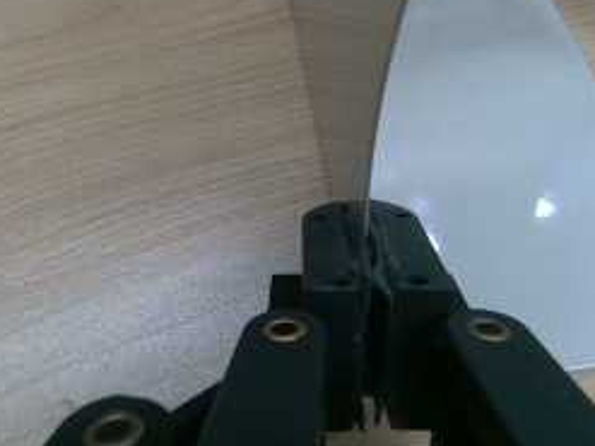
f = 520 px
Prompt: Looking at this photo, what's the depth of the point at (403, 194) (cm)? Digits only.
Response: 12.8

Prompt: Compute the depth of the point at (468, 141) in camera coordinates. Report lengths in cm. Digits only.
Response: 13.8

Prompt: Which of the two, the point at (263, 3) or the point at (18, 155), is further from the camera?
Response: point at (263, 3)

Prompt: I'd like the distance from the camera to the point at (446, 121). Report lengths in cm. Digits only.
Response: 14.1

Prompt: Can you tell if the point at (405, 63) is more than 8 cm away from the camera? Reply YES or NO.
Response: YES

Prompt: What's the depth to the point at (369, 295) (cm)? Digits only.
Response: 8.2

